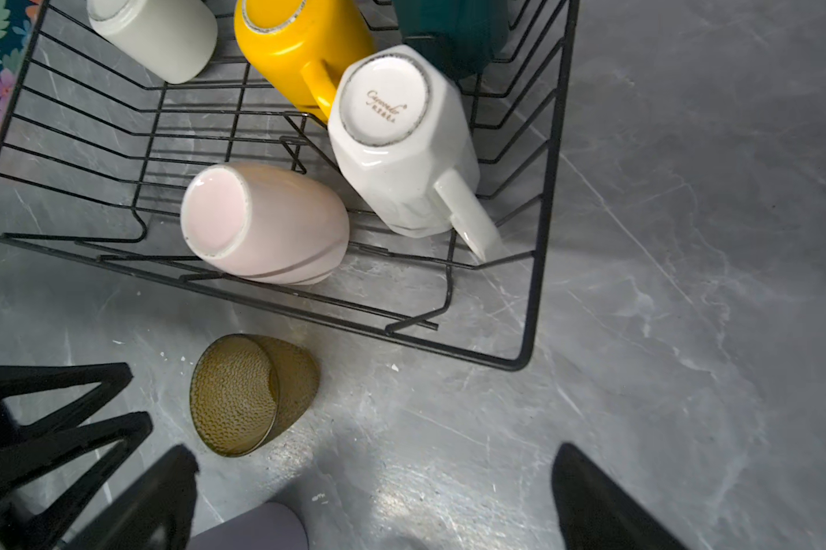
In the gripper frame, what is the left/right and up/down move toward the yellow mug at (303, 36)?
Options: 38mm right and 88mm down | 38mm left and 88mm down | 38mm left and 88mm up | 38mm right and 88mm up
38mm left and 88mm up
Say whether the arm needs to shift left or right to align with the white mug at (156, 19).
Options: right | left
left
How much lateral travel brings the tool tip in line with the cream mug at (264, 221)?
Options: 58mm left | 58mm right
58mm left
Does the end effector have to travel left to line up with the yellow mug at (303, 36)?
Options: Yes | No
Yes
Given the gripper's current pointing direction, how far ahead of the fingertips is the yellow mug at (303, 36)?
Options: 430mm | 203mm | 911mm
203mm
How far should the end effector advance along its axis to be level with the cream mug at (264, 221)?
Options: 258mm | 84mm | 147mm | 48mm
147mm
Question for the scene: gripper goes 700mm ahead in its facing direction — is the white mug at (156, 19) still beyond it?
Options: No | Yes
No
